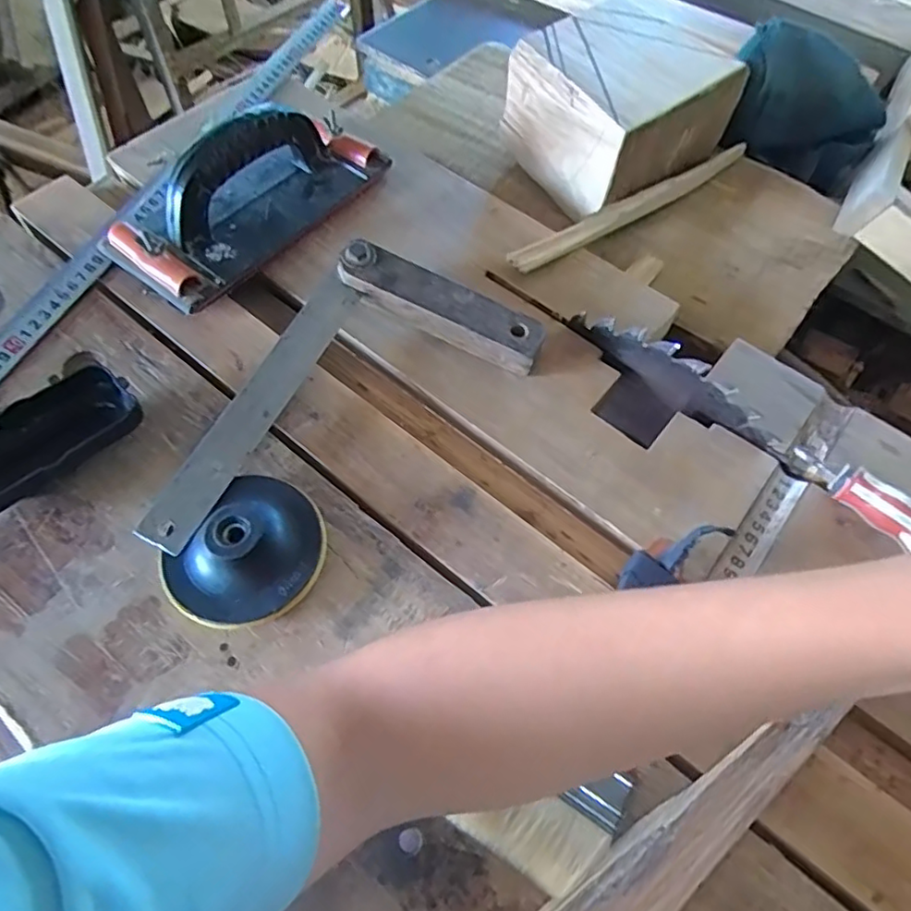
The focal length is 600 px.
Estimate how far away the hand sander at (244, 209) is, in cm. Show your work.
Opposite edges: (143, 284), (345, 134)
Physical span ≈ 19.0 cm
Apparent span = √((345 − 143)² + (284 − 134)²) = 252 px
Depth = focal length × physical span / apparent span = 600 × 19.0 / 252 = 45.2 cm
